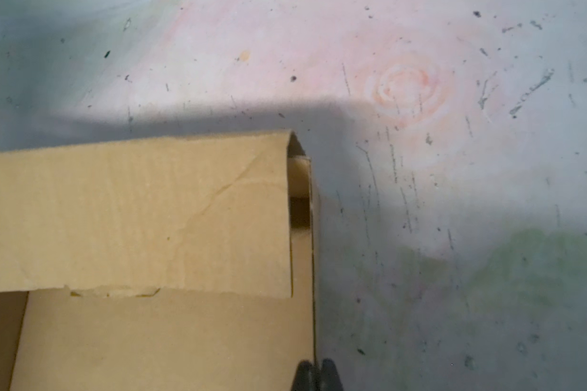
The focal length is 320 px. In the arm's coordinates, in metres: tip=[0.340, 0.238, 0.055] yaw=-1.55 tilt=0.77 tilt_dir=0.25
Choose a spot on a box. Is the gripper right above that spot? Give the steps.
Box: pixel (103, 331)
Going straight down, the gripper lands at: (331, 352)
Offset right in the image: about -0.107 m
Offset up in the image: about 0.006 m
Image right, in the arm's axes = (cos(yaw), sin(yaw)) = (cos(-1.55), sin(-1.55)) = (0.021, -1.000)
Image up, in the arm's axes = (-sin(yaw), cos(yaw)) = (1.000, 0.021)
Move = offset right * image right + offset up * image up = -0.107 * (0.021, -1.000) + 0.006 * (1.000, 0.021) = (0.004, 0.107) m
Target = tip + move = (0.340, 0.238) + (0.004, 0.107) = (0.344, 0.345) m
Distance to move = sqrt(0.004^2 + 0.107^2) = 0.107 m
Lined up (within 0.02 m)? 0.107 >= 0.02, so no
